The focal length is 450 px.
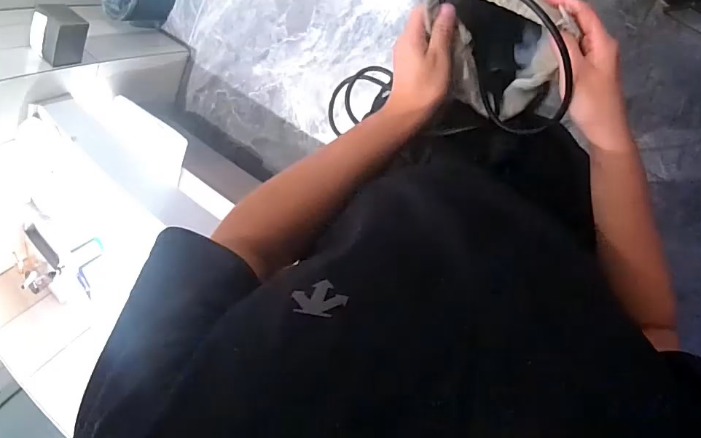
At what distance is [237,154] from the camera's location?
5.738 feet

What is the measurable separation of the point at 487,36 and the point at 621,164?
0.223 metres

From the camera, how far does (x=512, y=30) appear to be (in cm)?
45.5

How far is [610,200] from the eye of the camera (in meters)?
0.337

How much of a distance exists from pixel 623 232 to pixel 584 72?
0.145 meters

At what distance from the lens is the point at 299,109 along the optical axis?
1.609 meters

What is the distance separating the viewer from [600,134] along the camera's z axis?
319 millimetres

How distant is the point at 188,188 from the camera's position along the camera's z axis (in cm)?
137.2

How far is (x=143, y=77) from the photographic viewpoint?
6.054ft

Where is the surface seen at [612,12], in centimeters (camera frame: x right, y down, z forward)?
(77.5, -62.3, 107.2)

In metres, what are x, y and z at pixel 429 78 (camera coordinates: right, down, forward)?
(0.074, -0.136, 0.413)

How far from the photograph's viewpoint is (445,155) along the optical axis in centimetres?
41.4

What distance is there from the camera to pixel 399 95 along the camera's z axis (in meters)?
0.423

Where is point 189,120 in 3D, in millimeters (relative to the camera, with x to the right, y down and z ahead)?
(-716, -388, 1824)
